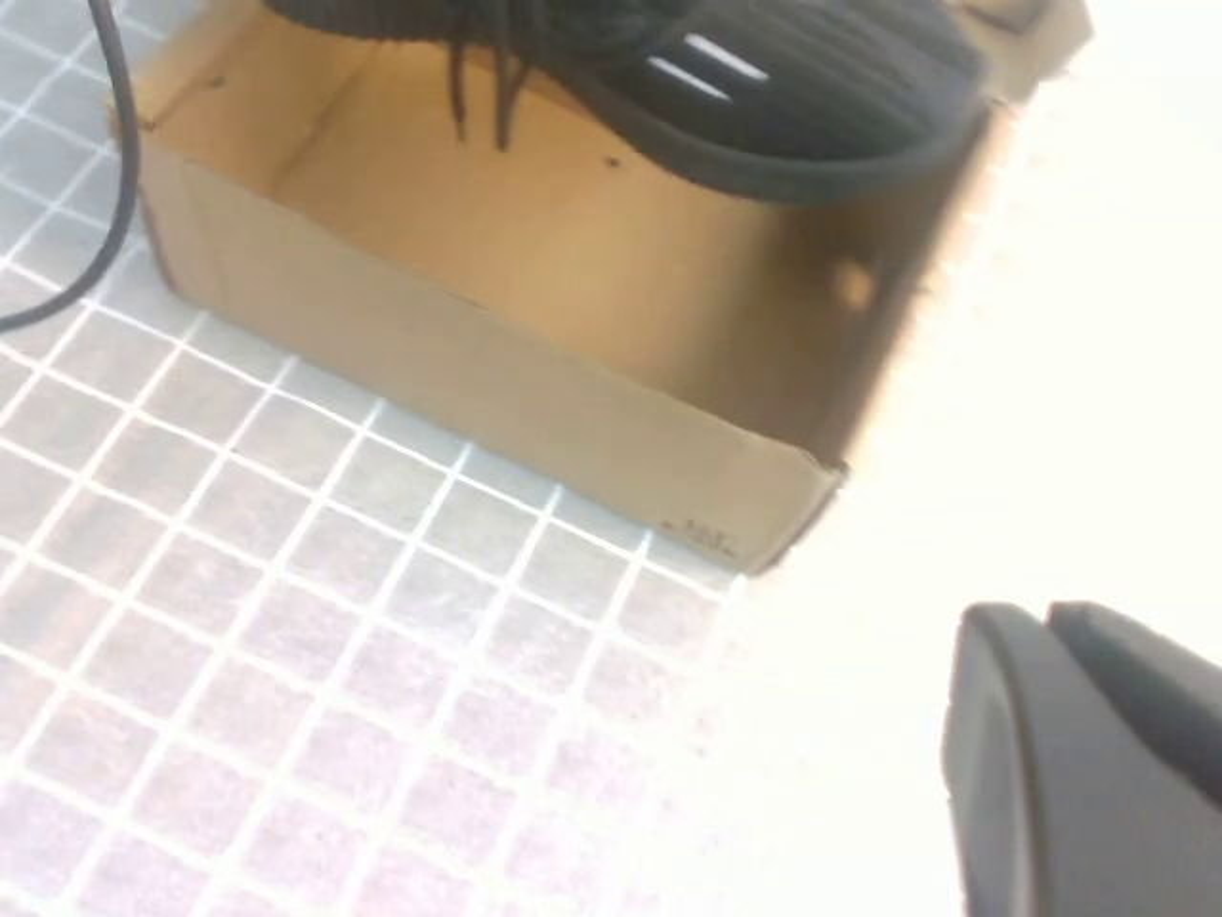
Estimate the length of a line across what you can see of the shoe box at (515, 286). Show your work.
Physical size ~ 34.3 cm
Edge pixels: (174, 286), (936, 286)
Apparent size = 936 - 174 = 762 px
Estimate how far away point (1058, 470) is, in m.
0.583
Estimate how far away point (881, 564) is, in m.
0.548
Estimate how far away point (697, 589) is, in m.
0.530
